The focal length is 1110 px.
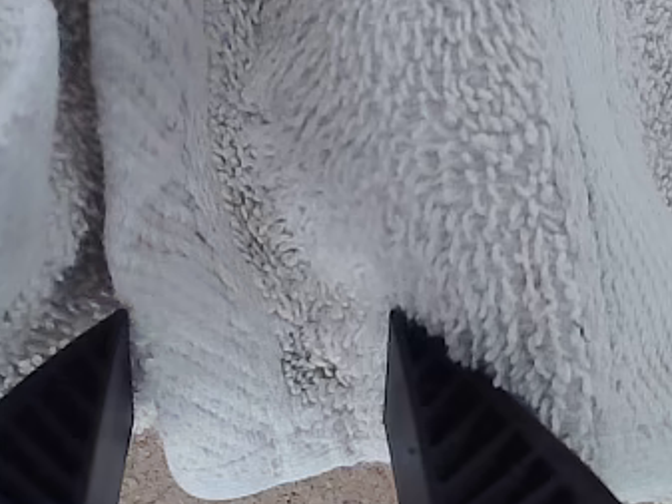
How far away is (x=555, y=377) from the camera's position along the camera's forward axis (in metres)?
0.127

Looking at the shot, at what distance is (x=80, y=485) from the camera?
4.19 inches

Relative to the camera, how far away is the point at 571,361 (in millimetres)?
127

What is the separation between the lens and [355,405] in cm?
14.3

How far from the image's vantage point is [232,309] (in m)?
0.138

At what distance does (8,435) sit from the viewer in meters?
0.106

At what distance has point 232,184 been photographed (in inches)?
5.38

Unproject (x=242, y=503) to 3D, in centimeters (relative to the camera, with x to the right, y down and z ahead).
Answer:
(-1.5, 4.0, 17.2)

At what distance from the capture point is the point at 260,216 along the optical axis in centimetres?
13.7

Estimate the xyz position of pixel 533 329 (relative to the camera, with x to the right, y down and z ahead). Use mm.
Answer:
(23, 9, 127)

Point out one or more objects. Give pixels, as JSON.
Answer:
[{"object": "banded hem", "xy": [202, 246]}]
